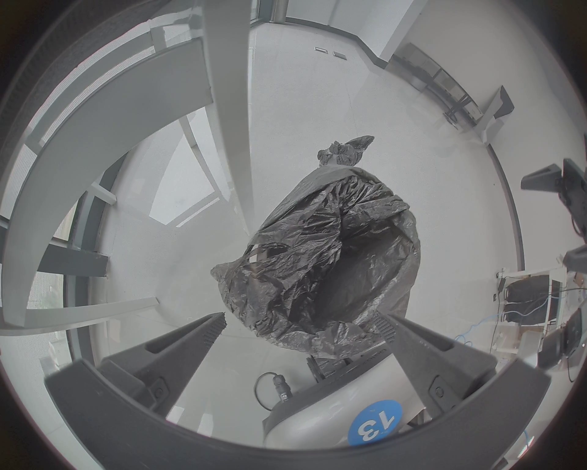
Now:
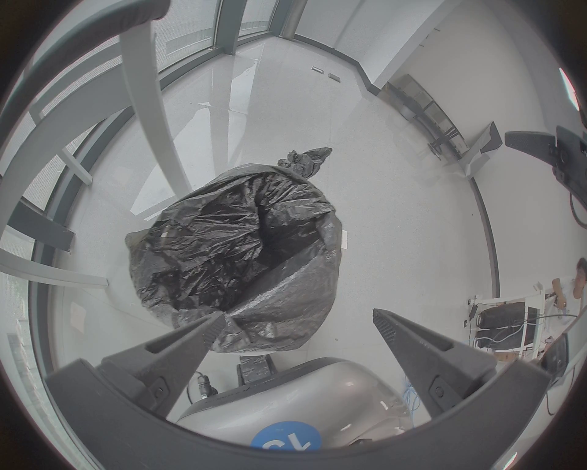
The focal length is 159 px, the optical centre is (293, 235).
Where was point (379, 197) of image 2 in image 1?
[409, 176]
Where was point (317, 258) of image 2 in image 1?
[410, 257]
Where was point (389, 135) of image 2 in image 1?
[405, 109]
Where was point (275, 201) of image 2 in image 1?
[353, 202]
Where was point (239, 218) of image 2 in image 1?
[325, 225]
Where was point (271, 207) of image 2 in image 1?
[349, 209]
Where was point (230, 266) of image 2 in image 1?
[314, 272]
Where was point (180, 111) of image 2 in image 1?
[194, 112]
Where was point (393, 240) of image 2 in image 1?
[426, 218]
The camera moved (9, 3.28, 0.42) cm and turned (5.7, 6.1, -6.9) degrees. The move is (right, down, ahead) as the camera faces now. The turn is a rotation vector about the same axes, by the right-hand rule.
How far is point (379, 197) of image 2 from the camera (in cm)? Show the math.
Match in image 1: (409, 176)
Lens distortion: too large to triangulate
Depth by eye ≈ 67.9 cm
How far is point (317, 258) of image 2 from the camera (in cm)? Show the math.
Match in image 1: (410, 257)
Lens distortion: too large to triangulate
Depth by eye ≈ 16.5 cm
